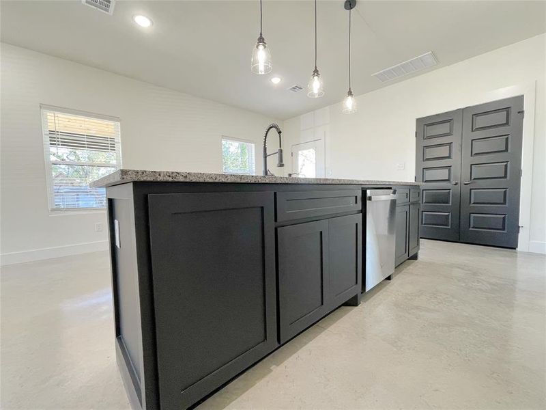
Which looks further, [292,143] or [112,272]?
[292,143]

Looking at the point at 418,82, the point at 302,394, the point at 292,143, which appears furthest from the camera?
the point at 292,143

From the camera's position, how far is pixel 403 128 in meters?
4.18

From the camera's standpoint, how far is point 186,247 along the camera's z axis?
755 millimetres

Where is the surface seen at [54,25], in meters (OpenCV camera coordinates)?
(-2.56, -2.10, 2.61)

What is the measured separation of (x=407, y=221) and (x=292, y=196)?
185 cm

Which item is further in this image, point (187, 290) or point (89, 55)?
point (89, 55)

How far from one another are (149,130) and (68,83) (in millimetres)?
1177

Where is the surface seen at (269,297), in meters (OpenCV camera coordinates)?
(-0.02, 0.43, 1.03)

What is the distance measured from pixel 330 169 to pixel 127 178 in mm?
5230

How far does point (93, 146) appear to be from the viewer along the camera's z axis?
11.7 ft

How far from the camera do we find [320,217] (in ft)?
4.32

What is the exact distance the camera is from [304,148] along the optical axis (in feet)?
19.5

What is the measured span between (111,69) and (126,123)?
2.66 feet

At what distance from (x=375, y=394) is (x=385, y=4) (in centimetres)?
339

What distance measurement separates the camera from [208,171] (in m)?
4.85

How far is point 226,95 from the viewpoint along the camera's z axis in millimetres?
4625

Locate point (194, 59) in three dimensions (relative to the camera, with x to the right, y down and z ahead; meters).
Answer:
(-1.17, -2.18, 3.33)

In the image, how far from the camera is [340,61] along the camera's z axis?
3.48m

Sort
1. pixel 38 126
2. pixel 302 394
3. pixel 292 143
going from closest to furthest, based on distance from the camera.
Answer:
pixel 302 394, pixel 38 126, pixel 292 143

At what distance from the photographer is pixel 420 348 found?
122cm

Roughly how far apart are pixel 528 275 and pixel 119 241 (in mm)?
3441

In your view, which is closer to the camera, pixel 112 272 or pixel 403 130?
pixel 112 272
